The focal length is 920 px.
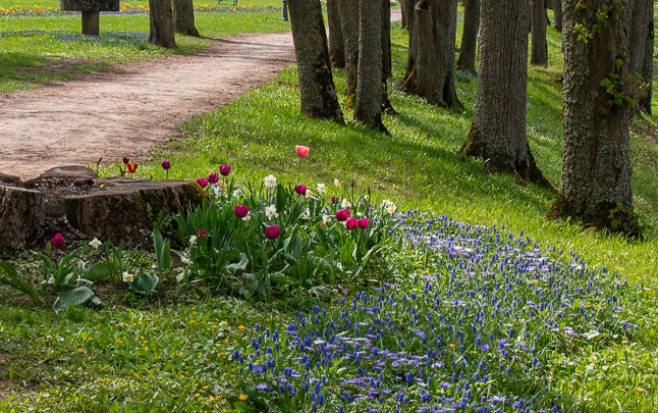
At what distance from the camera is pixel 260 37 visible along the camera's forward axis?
26.5 meters

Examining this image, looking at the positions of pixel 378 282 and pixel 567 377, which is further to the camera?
pixel 378 282

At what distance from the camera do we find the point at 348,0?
1335 centimetres

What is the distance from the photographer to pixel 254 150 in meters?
9.78

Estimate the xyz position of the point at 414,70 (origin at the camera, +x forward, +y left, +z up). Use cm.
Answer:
(1580, -146, 233)

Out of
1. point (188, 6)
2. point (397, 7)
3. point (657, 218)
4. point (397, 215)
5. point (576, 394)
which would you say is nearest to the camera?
point (576, 394)

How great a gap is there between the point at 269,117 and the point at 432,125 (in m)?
2.57

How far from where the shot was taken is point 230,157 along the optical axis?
31.0 ft

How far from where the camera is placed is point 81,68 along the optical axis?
15824 millimetres

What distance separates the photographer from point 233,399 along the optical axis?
408 centimetres

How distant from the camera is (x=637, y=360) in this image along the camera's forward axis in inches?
190

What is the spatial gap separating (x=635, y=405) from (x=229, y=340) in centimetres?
195

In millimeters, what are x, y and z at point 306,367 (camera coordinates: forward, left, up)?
(4217, 106, -737)

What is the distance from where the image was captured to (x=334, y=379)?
416 cm

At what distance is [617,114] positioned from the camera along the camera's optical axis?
26.9ft

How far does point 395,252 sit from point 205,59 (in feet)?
45.1

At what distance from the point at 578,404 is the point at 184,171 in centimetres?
490

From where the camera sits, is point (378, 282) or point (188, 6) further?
point (188, 6)

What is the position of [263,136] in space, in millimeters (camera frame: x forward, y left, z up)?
(10564, 761, 813)

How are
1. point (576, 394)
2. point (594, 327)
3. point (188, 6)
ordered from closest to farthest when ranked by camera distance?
point (576, 394) < point (594, 327) < point (188, 6)

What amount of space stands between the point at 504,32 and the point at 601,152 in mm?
2879

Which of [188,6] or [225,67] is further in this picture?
[188,6]

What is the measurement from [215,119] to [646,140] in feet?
34.3
